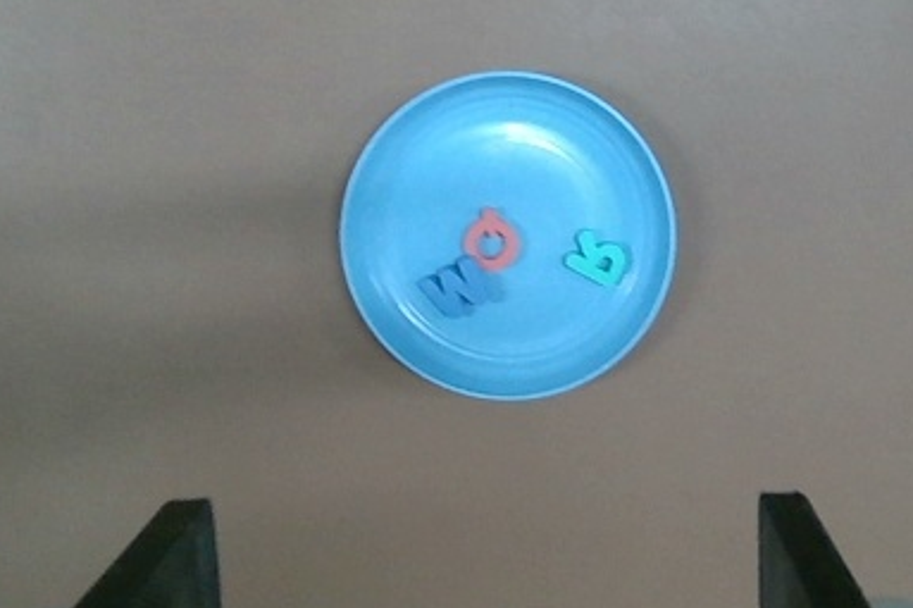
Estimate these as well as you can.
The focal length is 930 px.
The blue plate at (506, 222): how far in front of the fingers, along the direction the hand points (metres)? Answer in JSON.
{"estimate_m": 0.398}
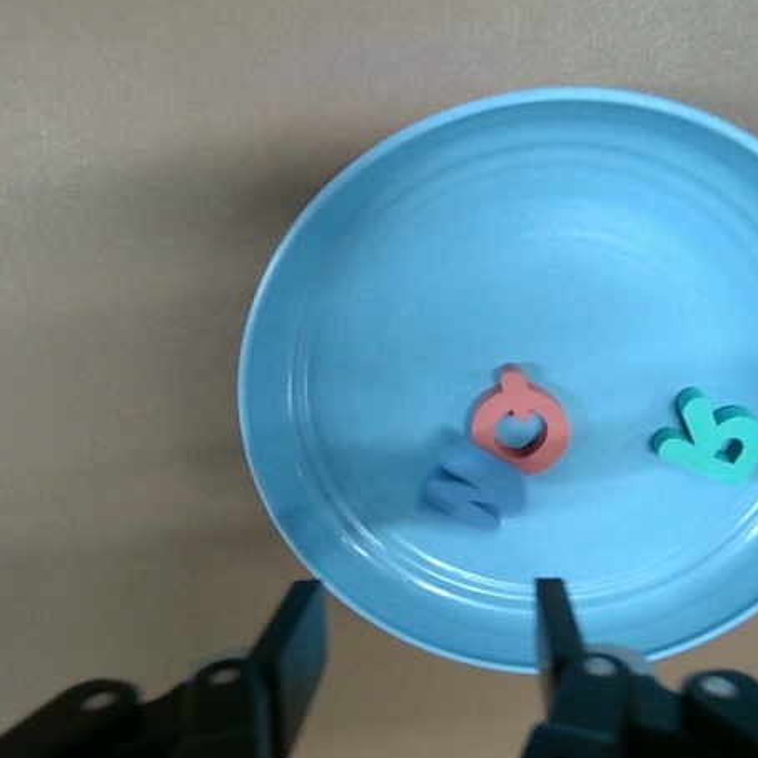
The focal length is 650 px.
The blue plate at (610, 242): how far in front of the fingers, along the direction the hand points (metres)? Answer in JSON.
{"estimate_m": 0.043}
